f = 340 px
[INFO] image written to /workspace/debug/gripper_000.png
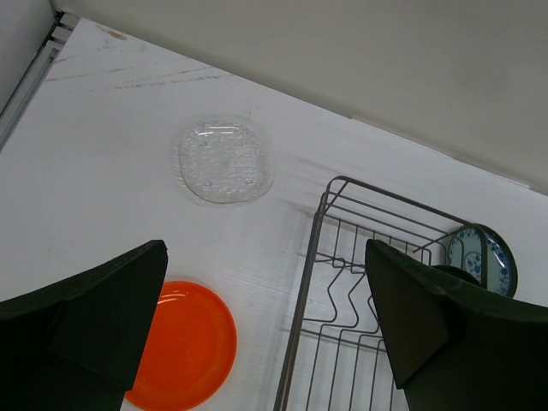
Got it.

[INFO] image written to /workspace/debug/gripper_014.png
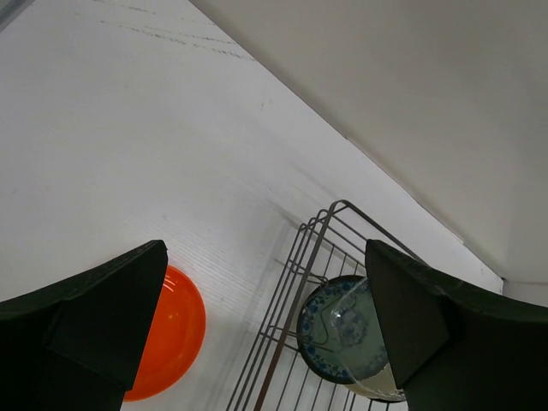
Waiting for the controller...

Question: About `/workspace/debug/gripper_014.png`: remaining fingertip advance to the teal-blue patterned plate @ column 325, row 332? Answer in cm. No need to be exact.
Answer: 8

